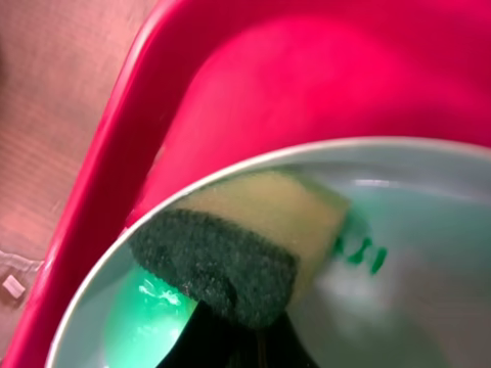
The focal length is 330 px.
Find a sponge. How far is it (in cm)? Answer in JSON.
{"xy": [235, 245], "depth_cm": 7.6}
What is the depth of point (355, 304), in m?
0.099
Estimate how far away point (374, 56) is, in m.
0.093
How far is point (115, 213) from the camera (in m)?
0.105
